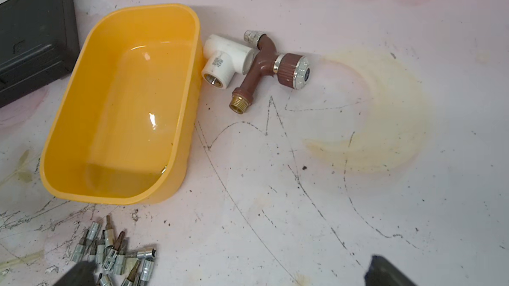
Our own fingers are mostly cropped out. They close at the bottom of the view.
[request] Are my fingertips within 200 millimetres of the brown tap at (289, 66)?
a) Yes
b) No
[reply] b)
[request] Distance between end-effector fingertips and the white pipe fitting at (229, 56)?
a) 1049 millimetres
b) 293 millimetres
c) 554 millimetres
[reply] b)
